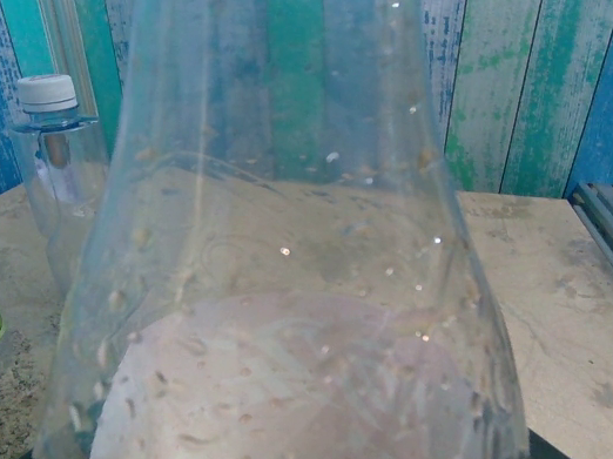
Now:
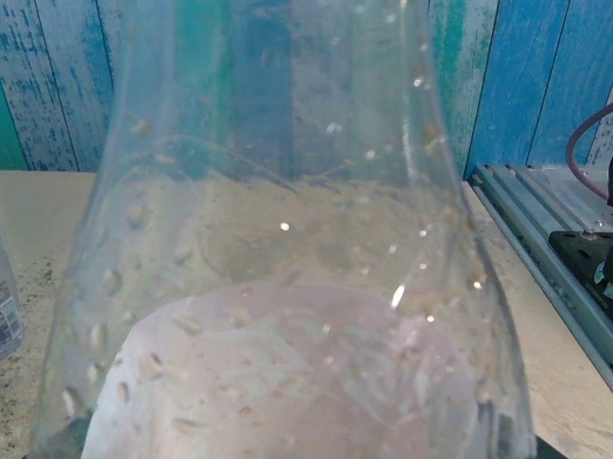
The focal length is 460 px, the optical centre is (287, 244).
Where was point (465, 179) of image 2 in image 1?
[565, 197]
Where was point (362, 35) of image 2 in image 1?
[464, 47]
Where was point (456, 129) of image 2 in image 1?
[558, 145]
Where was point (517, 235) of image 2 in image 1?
out of view
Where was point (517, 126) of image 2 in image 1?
out of view
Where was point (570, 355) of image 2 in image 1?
out of view
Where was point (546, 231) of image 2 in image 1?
out of view
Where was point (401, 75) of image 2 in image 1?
[502, 87]
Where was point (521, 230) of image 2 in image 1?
out of view
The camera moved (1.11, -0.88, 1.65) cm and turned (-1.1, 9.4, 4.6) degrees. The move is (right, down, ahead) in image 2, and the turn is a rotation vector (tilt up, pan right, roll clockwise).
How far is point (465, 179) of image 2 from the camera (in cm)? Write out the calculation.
In image 1: (565, 197)
Lens distortion: small
With the camera's turn undone = (565, 197) rotated by (1.1, -9.4, -4.6) degrees = (467, 174)
Disparity in y = 174 - 179 = -5 px, too small to triangulate
Depth ≈ 65.0 cm
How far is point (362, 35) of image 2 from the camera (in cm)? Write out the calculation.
In image 1: (464, 47)
Lens distortion: small
With the camera's turn undone = (464, 47) rotated by (1.1, -9.4, -4.6) degrees = (367, 35)
Disparity in x = 367 - 362 = 5 px, too small to triangulate
Depth ≈ 54.3 cm
